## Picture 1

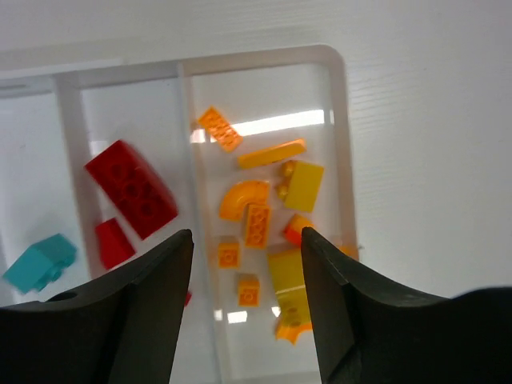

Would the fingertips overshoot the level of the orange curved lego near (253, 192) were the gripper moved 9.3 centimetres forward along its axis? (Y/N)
Y
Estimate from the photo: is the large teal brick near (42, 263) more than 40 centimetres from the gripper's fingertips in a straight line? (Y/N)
N
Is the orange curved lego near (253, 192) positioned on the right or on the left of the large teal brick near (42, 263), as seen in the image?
right
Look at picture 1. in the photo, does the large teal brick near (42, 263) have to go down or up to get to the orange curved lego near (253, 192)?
up
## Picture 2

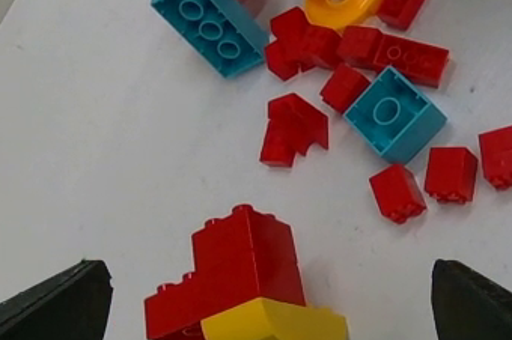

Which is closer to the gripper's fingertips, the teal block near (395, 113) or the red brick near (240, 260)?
the red brick
